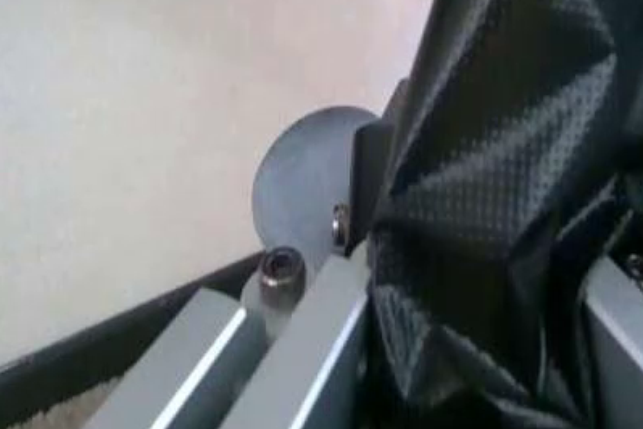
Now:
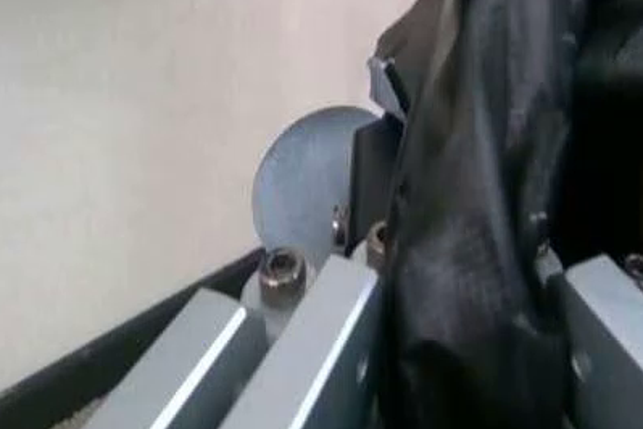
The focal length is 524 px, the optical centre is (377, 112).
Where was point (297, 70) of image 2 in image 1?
[384, 42]
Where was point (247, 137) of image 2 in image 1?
[329, 104]
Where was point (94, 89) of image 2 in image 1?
[193, 34]
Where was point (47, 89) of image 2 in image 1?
[150, 28]
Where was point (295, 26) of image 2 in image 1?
out of view
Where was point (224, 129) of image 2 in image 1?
[308, 92]
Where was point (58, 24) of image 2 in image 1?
out of view
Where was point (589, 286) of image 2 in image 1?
on the gripper
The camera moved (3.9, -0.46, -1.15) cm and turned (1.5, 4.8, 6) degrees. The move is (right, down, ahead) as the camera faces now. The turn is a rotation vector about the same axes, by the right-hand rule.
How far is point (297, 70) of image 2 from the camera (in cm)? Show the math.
Same point in image 1: (384, 42)
Lens distortion: small, but non-square pixels can throw off triangulation
Depth by eye ≈ 52.2 cm
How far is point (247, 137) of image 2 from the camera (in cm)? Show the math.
Same point in image 1: (329, 104)
Lens distortion: small
With the camera's turn undone = (329, 104) rotated by (-1.5, -4.8, -6) degrees = (284, 125)
Disparity in x = 284 − 247 = 37 px
Pixels from centre = 284 − 377 = -93 px
Depth = (focal length × move right − pixels from centre × move ahead) / disparity = (524 × 3.9 − (-93) × (-1.15)) / 37 = (2043.6 − 106.95) / 37 = 1936.65 / 37 = 52.3 cm
